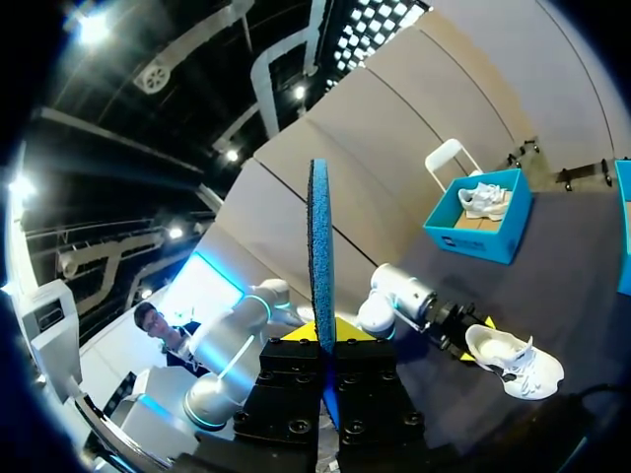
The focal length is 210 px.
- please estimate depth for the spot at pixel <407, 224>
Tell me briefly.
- About 201 cm from the camera.
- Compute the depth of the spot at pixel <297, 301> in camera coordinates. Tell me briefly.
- Roughly 208 cm.
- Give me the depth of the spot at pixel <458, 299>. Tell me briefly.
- 56 cm, roughly.
